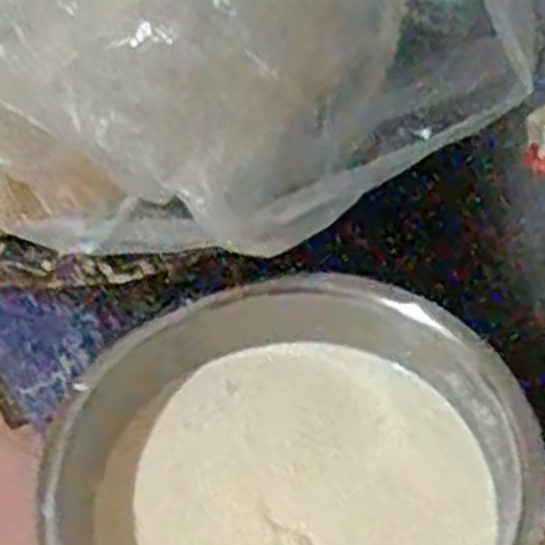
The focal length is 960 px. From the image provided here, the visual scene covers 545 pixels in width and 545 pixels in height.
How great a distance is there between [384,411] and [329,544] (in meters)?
0.12

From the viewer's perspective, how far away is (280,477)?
0.80 metres

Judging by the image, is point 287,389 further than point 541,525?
Yes

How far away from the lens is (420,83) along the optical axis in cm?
77.4

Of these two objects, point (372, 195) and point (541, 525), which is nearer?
point (541, 525)

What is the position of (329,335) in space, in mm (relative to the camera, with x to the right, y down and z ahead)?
(50, 55, 840)

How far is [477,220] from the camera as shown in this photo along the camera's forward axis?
787mm

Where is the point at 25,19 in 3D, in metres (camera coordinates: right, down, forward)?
(-0.212, -0.218, 0.833)

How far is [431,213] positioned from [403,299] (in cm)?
8.0

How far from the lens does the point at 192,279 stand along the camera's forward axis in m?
0.83

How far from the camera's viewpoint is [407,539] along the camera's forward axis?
2.528 ft

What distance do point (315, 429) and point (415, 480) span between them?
0.09 metres

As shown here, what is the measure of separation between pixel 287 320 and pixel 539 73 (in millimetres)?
289

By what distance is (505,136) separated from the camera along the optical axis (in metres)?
0.75

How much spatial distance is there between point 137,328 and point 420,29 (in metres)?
0.34

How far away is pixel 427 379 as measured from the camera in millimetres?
819

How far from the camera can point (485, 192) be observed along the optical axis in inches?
30.50

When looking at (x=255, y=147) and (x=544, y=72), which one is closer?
(x=544, y=72)

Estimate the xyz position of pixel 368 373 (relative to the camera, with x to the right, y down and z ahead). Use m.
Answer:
(0.083, 0.088, 0.830)

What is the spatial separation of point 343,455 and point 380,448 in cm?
3.2

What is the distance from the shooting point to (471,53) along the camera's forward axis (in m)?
0.76
